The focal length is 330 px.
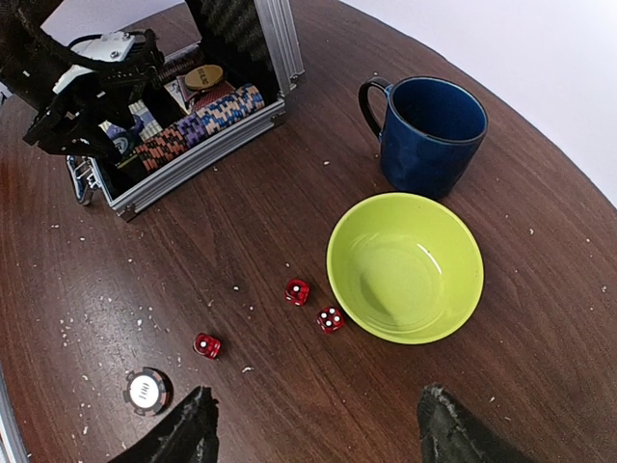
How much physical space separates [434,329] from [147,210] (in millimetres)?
278

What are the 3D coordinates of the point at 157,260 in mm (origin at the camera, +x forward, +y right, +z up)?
(271, -140, -29)

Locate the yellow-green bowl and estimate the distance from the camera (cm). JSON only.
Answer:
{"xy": [405, 265], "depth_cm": 25.2}

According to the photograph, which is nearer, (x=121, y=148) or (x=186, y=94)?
(x=121, y=148)

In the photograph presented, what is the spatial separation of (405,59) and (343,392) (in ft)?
1.446

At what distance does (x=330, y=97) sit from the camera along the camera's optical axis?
0.376 m

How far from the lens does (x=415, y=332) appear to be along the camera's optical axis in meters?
0.215

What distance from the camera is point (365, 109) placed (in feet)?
0.991

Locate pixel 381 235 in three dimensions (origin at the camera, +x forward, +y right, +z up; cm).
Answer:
(25.8, 5.4, -0.5)

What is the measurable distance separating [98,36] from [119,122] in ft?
0.337

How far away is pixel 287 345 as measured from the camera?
237mm

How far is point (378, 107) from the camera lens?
0.369 meters

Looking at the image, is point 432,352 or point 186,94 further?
point 186,94

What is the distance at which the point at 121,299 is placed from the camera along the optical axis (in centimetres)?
25.2

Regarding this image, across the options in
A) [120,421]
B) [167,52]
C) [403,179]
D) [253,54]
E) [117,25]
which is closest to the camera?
[120,421]

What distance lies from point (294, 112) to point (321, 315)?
0.235m

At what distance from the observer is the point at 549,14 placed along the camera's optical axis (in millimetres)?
260

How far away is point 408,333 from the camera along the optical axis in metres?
0.216

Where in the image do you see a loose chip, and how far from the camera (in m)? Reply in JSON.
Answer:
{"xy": [147, 391], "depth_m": 0.211}
